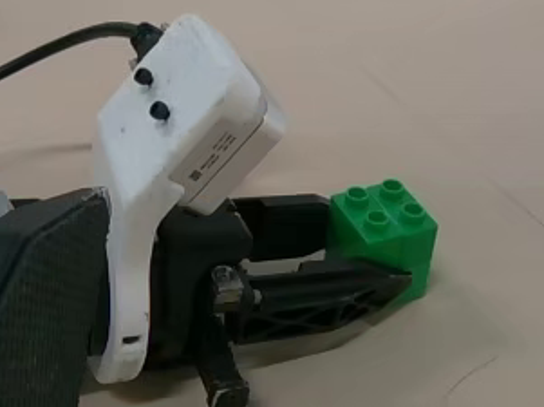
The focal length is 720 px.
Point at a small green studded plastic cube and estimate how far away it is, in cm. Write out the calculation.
Position in the image: (382, 227)
Edges: (330, 235), (434, 243)
Apparent size = √((434 - 330)² + (243 - 235)²) = 104 px
Physical size ≈ 3.8 cm
Depth = focal length × physical size / apparent size = 720 × 3.8 / 104 = 26.3 cm
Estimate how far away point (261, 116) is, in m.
0.190
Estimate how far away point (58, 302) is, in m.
0.081
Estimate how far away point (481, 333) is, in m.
0.268
